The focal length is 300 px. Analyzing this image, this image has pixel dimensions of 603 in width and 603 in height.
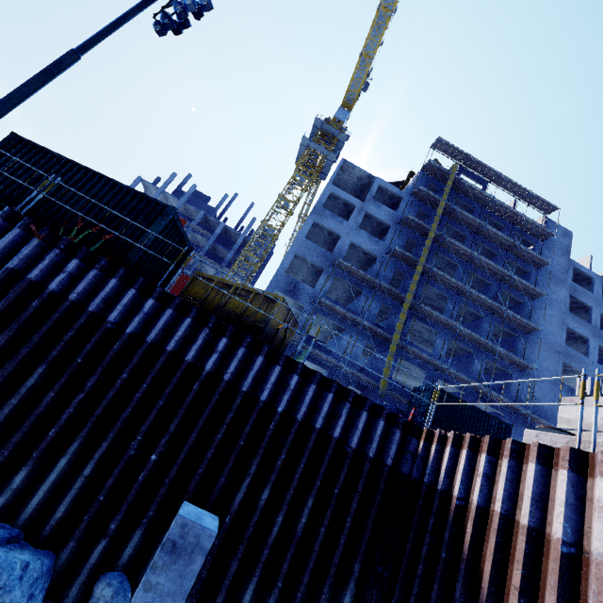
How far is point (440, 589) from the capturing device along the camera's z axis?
529 centimetres

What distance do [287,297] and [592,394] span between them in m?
19.8

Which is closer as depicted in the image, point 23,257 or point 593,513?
point 593,513

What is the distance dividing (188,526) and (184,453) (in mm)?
2541

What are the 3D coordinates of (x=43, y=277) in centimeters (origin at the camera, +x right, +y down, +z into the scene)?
(-601, -56, 704)

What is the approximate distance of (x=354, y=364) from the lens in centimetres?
2470

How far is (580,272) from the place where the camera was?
35.2 m

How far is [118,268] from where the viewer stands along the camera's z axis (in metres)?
7.48

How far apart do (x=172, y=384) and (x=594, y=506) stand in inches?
293

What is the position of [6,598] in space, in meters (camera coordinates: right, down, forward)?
(-4.53, 4.56, 4.62)

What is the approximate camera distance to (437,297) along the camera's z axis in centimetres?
3072

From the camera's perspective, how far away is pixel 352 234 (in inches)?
1128

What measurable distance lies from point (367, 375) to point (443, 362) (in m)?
7.38

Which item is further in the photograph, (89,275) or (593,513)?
(89,275)

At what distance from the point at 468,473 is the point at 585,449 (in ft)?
6.49

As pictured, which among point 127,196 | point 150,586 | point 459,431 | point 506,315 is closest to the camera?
point 150,586

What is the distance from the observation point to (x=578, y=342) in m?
33.3

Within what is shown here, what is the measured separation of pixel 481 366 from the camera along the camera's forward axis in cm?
2709

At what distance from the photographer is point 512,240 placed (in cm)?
3073

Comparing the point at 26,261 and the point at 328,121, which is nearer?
the point at 26,261

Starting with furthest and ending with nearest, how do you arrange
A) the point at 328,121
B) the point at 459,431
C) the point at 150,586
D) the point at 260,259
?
1. the point at 328,121
2. the point at 260,259
3. the point at 459,431
4. the point at 150,586

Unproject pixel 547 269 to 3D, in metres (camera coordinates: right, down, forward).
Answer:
(27.02, -3.46, 33.06)

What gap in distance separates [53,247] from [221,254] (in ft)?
157
